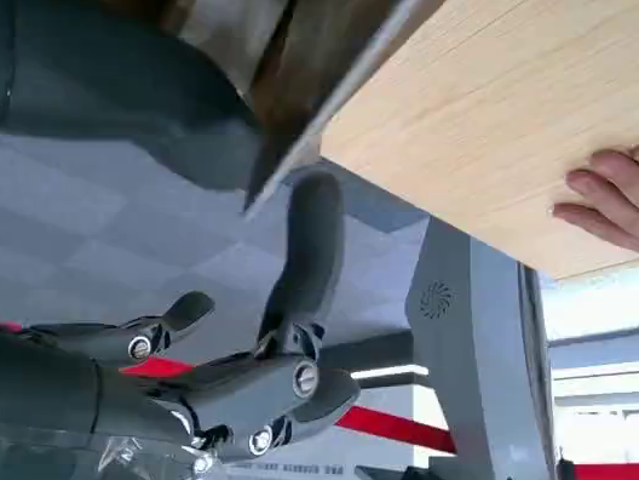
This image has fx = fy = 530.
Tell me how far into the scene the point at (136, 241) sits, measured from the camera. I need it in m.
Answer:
~2.27 m.
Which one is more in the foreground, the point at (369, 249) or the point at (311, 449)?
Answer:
The point at (369, 249).
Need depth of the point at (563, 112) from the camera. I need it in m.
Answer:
~0.32 m.
